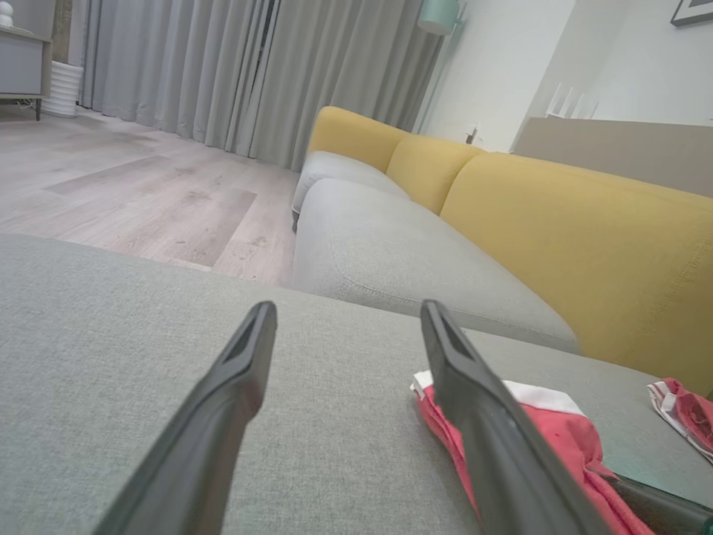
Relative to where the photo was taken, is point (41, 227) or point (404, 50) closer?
point (41, 227)

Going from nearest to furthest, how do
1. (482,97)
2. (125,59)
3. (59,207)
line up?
1. (59,207)
2. (482,97)
3. (125,59)

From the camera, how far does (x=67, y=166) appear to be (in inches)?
64.25

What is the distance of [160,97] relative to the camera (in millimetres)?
3123

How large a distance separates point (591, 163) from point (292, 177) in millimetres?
2337

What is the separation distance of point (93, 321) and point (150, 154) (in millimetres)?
2453

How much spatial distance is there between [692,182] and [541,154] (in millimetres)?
711

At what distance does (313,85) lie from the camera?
10.853 feet

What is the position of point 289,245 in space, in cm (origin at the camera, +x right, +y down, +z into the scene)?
(-29.9, -9.6, 161.1)

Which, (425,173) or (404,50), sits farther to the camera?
(404,50)

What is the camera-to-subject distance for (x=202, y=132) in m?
3.29

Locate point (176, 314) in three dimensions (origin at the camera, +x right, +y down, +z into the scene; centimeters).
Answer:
(-15.2, 4.0, 30.0)

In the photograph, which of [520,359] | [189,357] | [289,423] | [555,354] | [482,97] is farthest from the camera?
[482,97]

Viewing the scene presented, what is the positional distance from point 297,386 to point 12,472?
0.523ft

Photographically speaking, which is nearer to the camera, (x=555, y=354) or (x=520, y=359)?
(x=520, y=359)

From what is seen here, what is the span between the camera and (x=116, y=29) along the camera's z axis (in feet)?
9.51

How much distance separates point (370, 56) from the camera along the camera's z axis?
328.8 centimetres

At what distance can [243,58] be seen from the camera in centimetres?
313.6

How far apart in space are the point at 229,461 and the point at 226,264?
4.148ft

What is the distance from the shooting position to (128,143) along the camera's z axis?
2.40m

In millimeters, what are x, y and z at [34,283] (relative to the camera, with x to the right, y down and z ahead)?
(-265, 13, 283)

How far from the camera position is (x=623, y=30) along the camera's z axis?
168.5 centimetres

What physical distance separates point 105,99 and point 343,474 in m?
3.92
